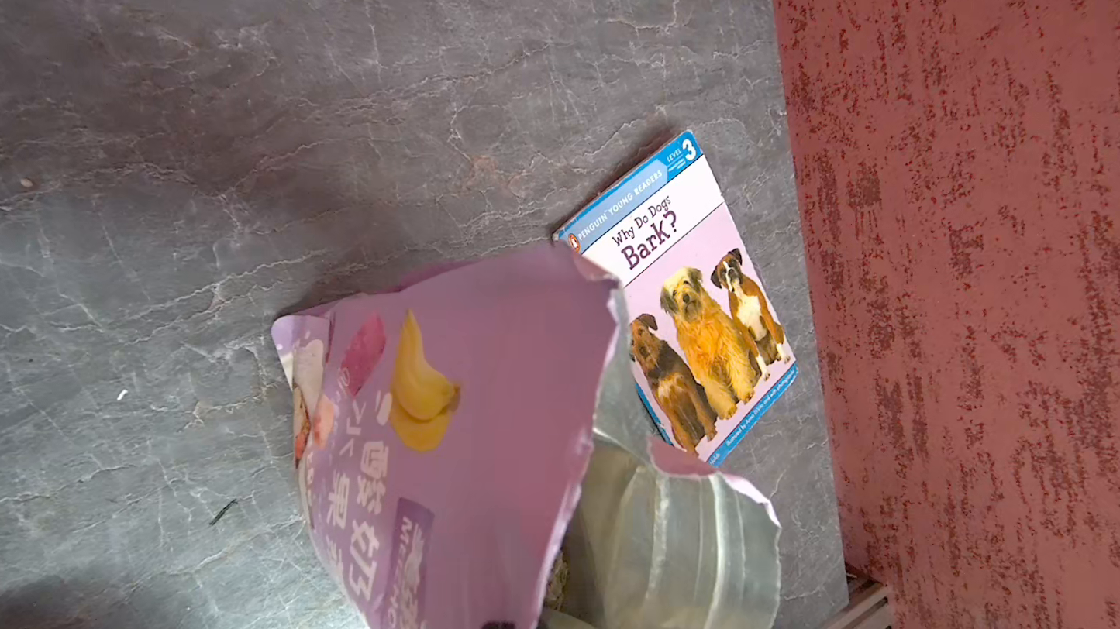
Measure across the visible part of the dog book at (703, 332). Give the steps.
Actual size ≈ 22.7 cm
Edge pixels: (621, 179), (753, 425)
Size in the image = √((753 - 621)² + (425 - 179)²) = 279 px
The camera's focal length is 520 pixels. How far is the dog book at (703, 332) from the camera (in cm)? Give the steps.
Depth = focal length · actual size / size in the image = 520 · 22.7 / 279 = 42.3 cm
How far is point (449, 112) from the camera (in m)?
0.339
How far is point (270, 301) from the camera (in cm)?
28.1
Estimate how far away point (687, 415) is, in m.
0.422
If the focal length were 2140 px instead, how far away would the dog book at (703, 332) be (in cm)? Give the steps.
Depth = focal length · actual size / size in the image = 2140 · 22.7 / 279 = 174.1 cm
